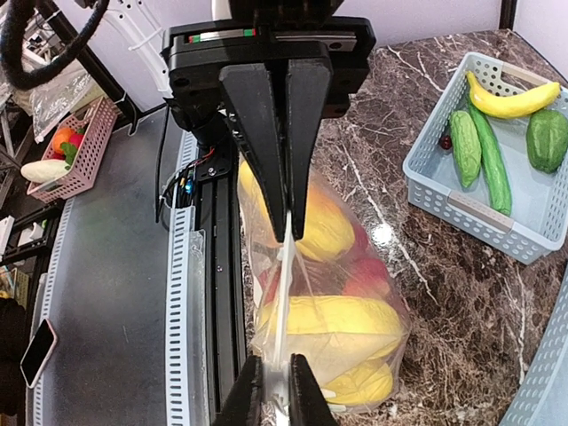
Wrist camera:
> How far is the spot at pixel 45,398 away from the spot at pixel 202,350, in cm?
39.7
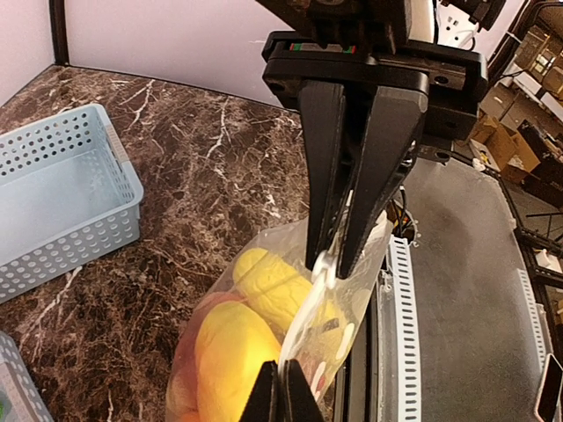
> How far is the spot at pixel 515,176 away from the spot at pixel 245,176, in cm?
309.8
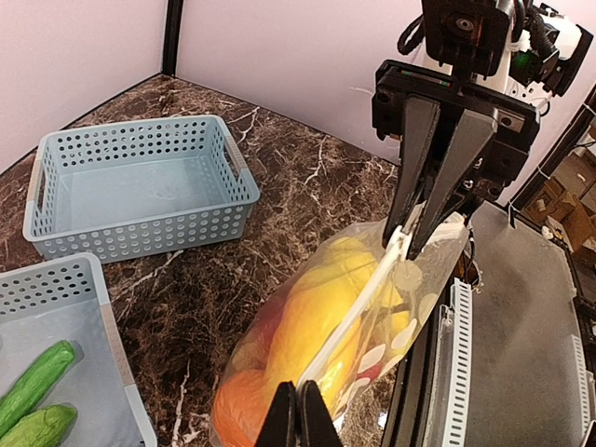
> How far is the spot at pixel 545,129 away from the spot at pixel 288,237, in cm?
63.3
